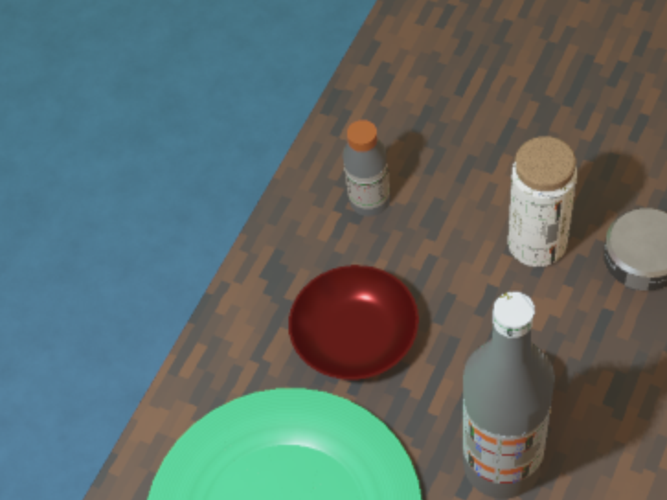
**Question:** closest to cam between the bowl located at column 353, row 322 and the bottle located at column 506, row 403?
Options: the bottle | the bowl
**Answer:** the bottle

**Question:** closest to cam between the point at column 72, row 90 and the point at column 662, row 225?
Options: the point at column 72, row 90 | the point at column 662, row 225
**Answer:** the point at column 662, row 225

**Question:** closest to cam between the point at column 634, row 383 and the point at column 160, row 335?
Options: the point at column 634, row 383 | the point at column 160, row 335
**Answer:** the point at column 634, row 383

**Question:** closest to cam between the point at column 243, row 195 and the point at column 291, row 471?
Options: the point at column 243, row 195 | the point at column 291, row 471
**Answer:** the point at column 291, row 471

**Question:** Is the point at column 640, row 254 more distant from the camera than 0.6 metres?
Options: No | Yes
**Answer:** Yes

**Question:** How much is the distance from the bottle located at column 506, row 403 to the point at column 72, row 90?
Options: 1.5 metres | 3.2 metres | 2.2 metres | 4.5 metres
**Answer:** 1.5 metres

